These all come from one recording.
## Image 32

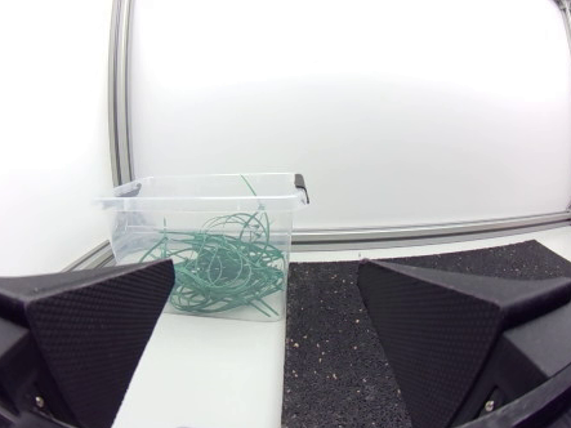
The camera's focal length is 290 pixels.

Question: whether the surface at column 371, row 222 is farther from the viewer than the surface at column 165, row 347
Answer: Yep

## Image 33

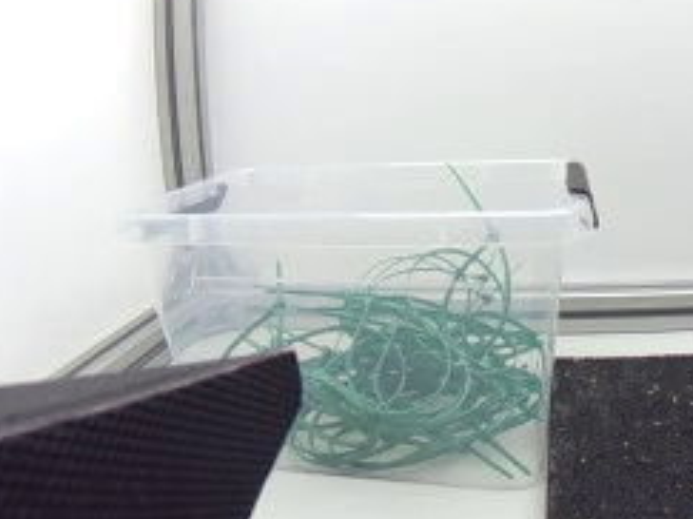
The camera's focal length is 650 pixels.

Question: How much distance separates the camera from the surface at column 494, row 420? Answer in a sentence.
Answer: By my estimate, the surface at column 494, row 420 is 35.4 centimeters from the camera.

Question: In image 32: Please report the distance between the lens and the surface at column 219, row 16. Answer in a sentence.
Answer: From where the picture was taken, the surface at column 219, row 16 is about 51.6 centimeters away.

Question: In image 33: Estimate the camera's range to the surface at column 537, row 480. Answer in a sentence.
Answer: Seen from the camera, the surface at column 537, row 480 lies at a depth of 36.6 centimeters.

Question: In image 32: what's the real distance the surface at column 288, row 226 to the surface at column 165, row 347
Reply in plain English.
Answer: Straight-line distance, the surface at column 288, row 226 to the surface at column 165, row 347: 21.2 centimeters.

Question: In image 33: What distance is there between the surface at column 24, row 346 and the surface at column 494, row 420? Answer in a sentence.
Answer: The real-world distance between the surface at column 24, row 346 and the surface at column 494, row 420 is approximately 35.9 centimeters.

